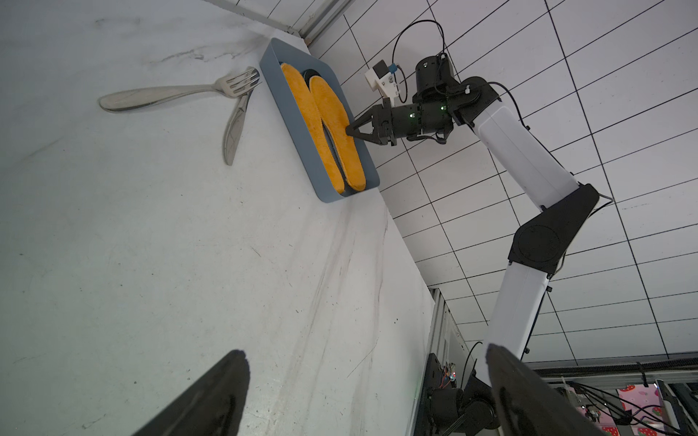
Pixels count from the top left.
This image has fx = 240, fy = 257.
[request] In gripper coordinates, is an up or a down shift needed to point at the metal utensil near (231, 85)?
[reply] It's up in the gripper's frame.
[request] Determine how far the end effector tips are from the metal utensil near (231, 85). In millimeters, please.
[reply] 373 millimeters away.
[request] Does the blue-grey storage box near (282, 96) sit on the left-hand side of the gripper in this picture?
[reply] Yep.
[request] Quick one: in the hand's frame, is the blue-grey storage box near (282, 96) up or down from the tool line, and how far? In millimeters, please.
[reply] It's 76 millimeters up in the gripper's frame.
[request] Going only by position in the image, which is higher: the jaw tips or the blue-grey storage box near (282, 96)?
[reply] In the image, the blue-grey storage box near (282, 96) appears higher than the jaw tips.
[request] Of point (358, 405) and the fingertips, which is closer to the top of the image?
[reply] The fingertips are closer to the top edge than point (358, 405).
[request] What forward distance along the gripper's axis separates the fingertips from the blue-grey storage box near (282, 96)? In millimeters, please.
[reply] Around 372 millimeters to go.
